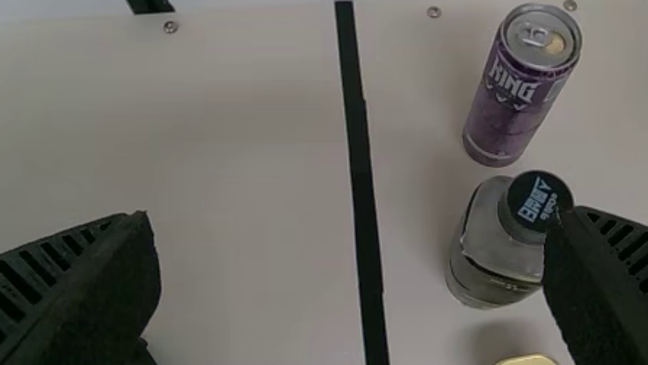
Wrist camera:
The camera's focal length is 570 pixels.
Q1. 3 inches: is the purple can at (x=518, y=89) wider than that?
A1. No.

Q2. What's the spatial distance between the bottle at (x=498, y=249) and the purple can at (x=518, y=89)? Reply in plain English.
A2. The bottle at (x=498, y=249) and the purple can at (x=518, y=89) sit about 11.6 centimetres from each other.

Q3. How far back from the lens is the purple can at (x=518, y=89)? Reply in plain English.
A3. Relative to the camera, the purple can at (x=518, y=89) sits at a depth of 38.7 centimetres.

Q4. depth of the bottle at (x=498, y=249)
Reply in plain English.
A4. The bottle at (x=498, y=249) lies at roughly 34.0 centimetres from the camera.

